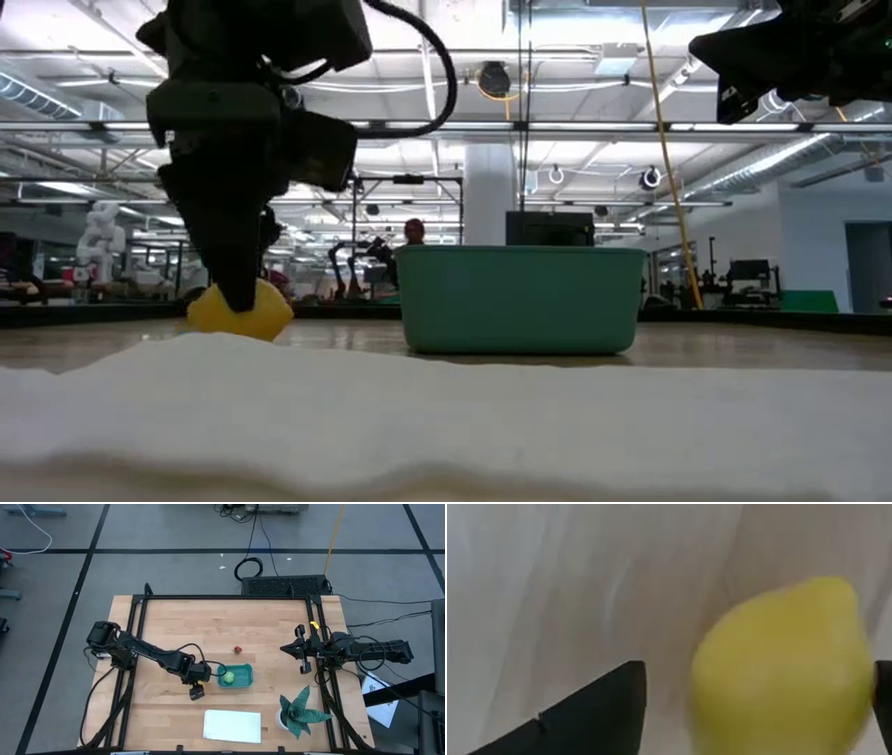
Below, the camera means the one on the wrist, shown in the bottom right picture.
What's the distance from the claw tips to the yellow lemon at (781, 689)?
That's about 0.5 in.
